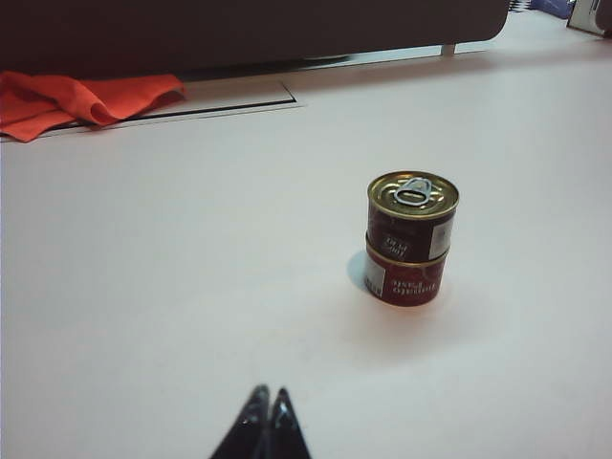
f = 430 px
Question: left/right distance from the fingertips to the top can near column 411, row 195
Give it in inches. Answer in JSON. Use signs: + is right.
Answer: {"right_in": 2.6}

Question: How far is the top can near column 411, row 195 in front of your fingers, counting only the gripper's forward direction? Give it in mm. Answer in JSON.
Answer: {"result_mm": 176}

